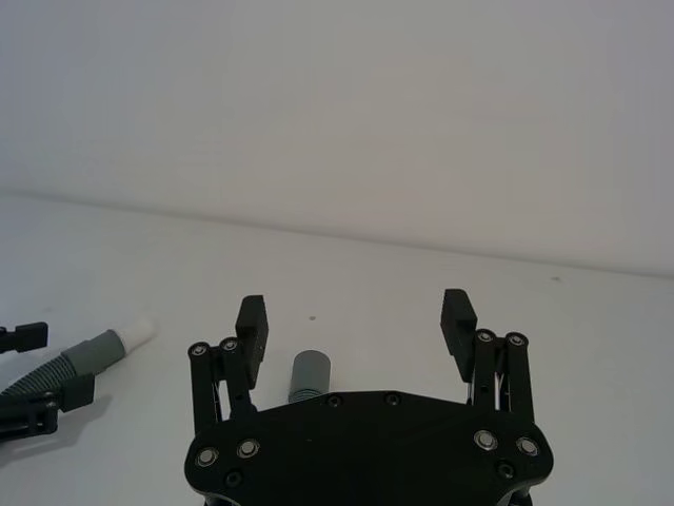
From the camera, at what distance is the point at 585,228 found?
0.41m

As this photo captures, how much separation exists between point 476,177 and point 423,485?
358 mm

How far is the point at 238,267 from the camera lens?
417mm

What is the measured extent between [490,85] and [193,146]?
30.6 cm

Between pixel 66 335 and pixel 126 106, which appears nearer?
pixel 66 335

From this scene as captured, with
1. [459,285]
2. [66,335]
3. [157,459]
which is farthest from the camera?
[459,285]

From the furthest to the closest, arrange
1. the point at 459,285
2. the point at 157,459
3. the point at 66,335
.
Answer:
the point at 459,285
the point at 66,335
the point at 157,459

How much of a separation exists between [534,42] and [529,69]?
20 millimetres

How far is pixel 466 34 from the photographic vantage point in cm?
33.9

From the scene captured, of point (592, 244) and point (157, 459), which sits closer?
point (157, 459)

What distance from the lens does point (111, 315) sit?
351 millimetres

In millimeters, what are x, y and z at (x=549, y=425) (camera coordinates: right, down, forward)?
(144, 118, 280)

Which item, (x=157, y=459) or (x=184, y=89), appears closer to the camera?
(x=157, y=459)

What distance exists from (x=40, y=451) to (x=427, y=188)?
373mm

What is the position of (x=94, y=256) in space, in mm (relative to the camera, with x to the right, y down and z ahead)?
(-249, 4, 418)

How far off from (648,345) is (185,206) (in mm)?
489

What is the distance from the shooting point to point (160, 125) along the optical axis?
1.460 ft

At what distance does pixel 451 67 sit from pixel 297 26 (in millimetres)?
139

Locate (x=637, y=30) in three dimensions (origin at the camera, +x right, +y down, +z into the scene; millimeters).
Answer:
(231, -173, 318)

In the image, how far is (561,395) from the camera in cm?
30.1

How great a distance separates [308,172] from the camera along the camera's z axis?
0.44 meters

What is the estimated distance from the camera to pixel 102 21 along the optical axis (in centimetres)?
39.7

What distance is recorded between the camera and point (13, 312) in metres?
0.35
